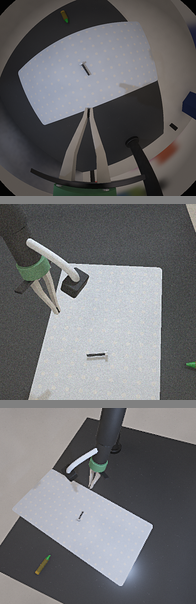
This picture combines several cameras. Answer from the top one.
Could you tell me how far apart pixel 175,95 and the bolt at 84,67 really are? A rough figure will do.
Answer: 2.32 m.
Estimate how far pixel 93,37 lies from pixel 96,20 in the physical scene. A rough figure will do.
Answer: 0.08 m.
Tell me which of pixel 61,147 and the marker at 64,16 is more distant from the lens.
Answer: Pixel 61,147.
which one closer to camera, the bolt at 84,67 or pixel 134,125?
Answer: The bolt at 84,67.
